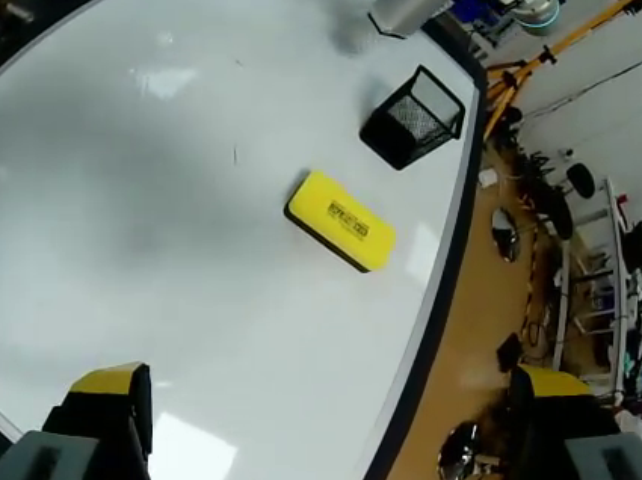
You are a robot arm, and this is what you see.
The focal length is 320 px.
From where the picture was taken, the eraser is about 29.6 centimeters away.
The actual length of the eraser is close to 11.3 centimeters.
